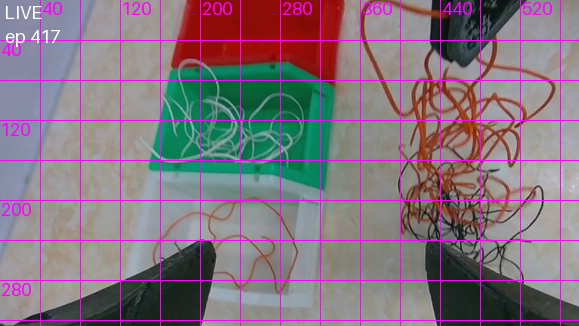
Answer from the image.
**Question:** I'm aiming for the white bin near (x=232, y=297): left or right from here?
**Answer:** left

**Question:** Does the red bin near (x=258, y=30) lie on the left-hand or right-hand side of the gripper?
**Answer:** left

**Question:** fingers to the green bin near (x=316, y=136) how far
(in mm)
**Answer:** 258

